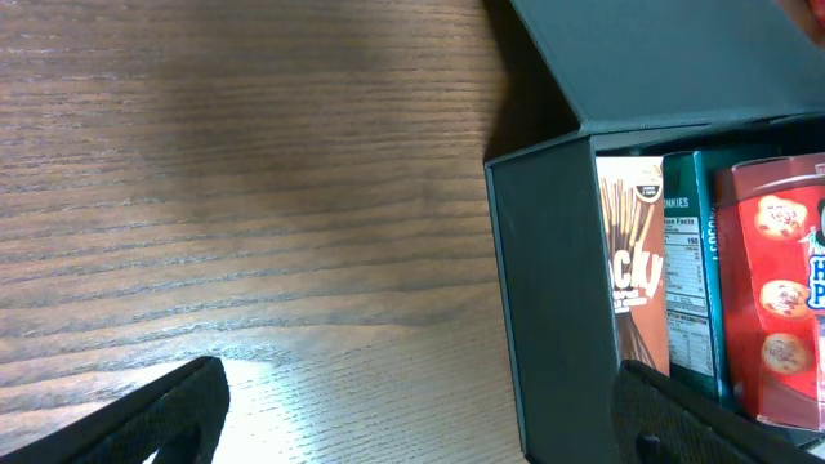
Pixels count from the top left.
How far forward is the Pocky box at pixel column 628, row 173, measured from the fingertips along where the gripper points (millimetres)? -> 158 millimetres
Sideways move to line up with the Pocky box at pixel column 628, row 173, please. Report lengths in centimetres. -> Right: 12.2 centimetres
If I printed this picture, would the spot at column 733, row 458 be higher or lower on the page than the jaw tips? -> Lower
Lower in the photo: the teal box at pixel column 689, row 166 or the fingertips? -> The fingertips
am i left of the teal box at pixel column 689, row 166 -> Yes
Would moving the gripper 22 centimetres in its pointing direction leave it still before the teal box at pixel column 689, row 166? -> No
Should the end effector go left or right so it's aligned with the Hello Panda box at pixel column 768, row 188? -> Right
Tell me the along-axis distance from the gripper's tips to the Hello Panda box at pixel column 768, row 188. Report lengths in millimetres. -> 135 millimetres
